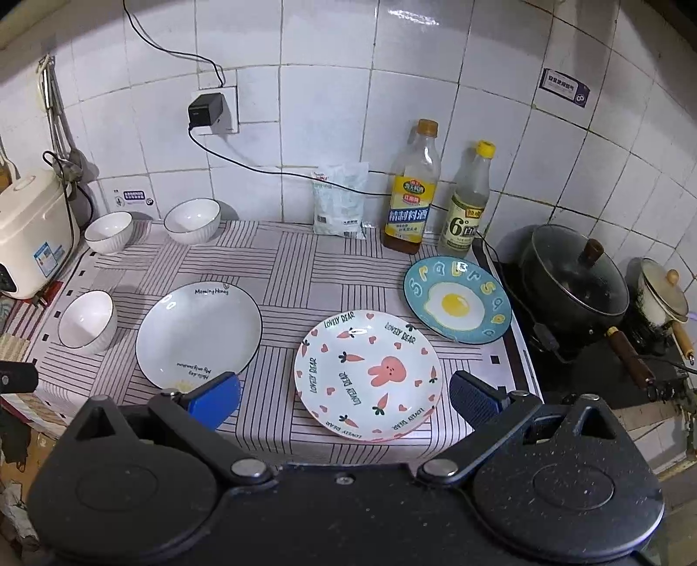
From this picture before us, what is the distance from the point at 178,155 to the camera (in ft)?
1.839

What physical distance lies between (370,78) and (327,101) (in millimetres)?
87

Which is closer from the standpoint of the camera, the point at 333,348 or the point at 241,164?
the point at 333,348

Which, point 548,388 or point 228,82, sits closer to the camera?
point 228,82

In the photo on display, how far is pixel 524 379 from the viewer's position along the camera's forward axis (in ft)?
1.553

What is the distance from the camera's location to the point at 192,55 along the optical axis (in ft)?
1.326

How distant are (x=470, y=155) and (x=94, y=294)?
74.6 cm

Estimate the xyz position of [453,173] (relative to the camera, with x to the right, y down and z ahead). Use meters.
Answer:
(0.219, -0.256, 0.594)

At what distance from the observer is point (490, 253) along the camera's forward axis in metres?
0.734

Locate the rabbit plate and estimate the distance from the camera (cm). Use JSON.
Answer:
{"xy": [368, 375], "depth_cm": 45.4}

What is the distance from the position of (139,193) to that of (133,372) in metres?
0.440

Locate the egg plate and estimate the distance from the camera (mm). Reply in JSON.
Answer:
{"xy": [455, 298], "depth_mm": 569}

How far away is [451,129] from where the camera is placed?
20.58 inches

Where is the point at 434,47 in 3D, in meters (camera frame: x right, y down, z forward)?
(0.149, -0.422, 0.406)

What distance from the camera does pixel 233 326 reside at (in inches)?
19.58

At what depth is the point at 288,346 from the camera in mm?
484

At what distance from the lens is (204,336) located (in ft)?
1.576

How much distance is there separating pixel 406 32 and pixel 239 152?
1.262 ft
